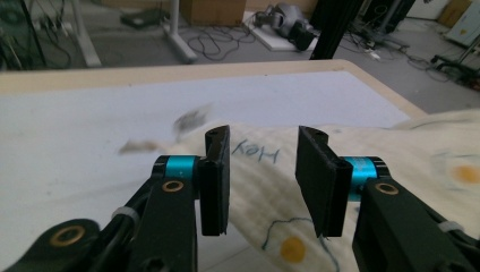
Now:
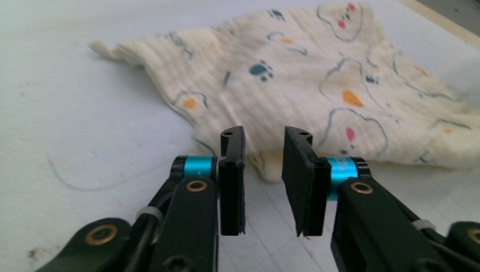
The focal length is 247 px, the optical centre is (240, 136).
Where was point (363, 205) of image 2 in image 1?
on the gripper
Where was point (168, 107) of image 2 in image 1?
hidden
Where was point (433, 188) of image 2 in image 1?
out of view
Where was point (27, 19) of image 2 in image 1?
[73, 115]
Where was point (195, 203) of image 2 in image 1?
on the gripper
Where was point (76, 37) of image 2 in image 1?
[109, 136]
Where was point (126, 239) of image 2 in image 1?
on the gripper
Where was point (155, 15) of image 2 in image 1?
[183, 117]
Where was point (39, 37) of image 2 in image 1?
[78, 133]
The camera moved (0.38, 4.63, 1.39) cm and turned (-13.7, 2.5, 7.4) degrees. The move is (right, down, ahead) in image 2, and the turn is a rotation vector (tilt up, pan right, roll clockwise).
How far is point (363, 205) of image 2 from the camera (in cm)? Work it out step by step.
Match in image 1: it moves with the camera, so can't triangulate
Estimated depth ~ 6.3 cm
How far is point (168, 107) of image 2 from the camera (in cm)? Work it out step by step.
Match in image 1: hidden, so can't triangulate
Estimated depth ~ 18.2 cm
